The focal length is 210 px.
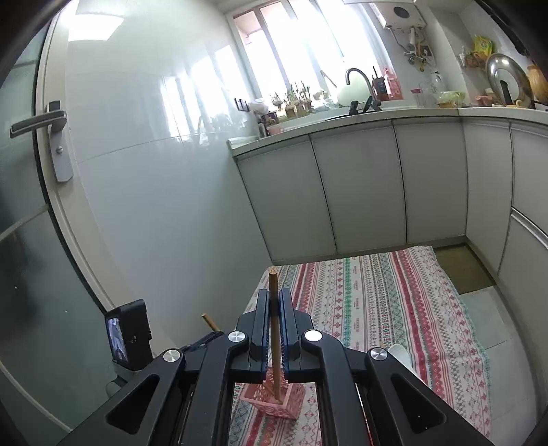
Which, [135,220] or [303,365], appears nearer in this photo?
[303,365]

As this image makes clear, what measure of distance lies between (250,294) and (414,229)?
938mm

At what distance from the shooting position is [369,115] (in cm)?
75.6

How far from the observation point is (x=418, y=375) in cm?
26.8

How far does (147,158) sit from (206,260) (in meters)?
0.432

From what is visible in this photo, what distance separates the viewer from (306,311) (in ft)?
1.788

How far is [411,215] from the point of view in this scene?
0.930 meters

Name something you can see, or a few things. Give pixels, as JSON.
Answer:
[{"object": "pink basket", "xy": [277, 399]}]

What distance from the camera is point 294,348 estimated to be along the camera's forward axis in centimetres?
7.5

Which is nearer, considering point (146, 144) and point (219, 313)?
point (146, 144)

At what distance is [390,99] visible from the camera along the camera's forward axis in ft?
3.582

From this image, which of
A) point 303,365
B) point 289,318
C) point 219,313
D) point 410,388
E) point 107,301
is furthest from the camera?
point 219,313

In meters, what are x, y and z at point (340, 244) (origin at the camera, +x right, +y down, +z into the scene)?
(0.360, 0.017, 1.130)

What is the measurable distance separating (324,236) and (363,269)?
1.744ft

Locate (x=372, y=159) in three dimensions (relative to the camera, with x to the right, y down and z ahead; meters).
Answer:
(0.456, -0.383, 0.866)

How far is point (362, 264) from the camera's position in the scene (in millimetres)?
638

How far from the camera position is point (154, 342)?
0.367 meters

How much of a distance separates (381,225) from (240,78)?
1408mm
